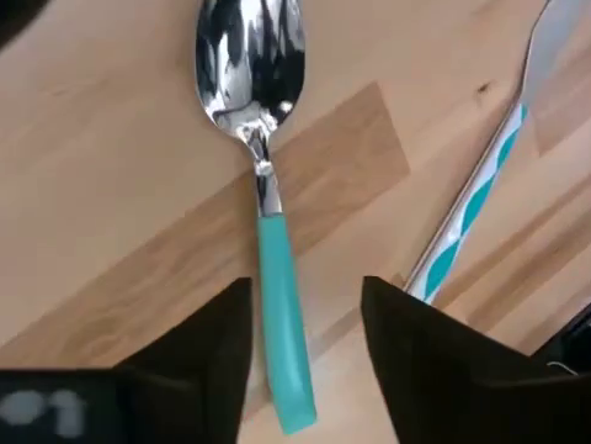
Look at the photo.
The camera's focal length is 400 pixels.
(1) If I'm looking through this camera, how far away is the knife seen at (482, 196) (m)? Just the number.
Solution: 0.197
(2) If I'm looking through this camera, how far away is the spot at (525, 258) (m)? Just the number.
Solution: 0.241
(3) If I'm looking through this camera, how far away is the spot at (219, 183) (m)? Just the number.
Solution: 0.147
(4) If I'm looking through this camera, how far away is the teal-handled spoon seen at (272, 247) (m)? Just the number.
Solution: 0.152
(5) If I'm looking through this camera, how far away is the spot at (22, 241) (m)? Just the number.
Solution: 0.125
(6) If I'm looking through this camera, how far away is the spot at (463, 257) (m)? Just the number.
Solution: 0.217
